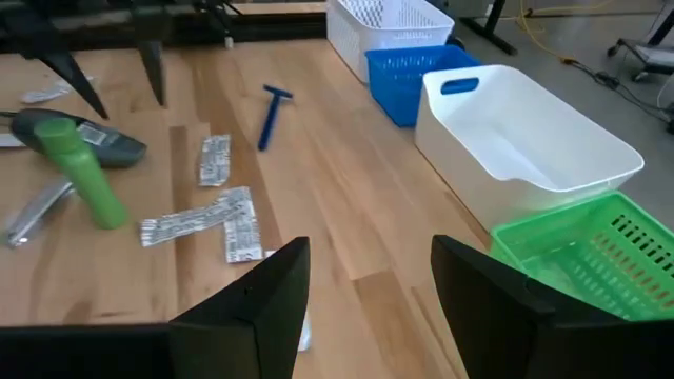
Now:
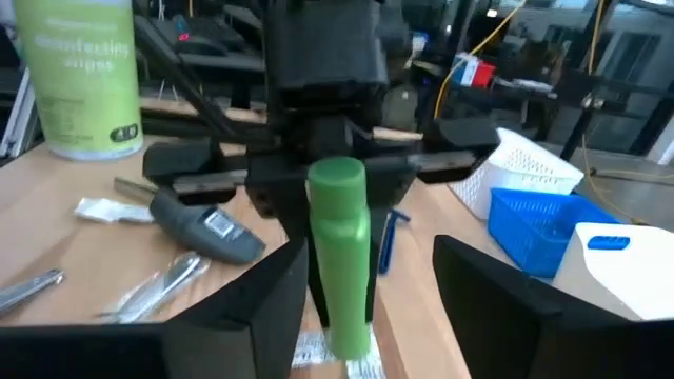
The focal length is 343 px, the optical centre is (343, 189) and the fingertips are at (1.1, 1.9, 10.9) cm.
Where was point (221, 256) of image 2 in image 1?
[103, 163]
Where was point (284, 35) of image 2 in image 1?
out of view
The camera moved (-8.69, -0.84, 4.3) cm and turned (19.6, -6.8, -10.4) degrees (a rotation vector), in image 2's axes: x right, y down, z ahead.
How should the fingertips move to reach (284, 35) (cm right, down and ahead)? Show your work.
Match in image 1: out of view, so can't triangulate
Estimated depth ≈ 13.2 cm
Right of the camera = (x − centre x) × depth / focal length = (284 − 343) × 13.2 / 343 = -2.3 cm
Down from the camera = (y − centre y) × depth / focal length = (35 − 189) × 13.2 / 343 = -5.9 cm
Offset = (right, down, depth) − fingertips = (-2.3, -5.9, 13.2) − (1.1, 1.9, 10.9) = (-3.4, -7.8, 2.3) cm
Would closing now pinch that exact spot? no
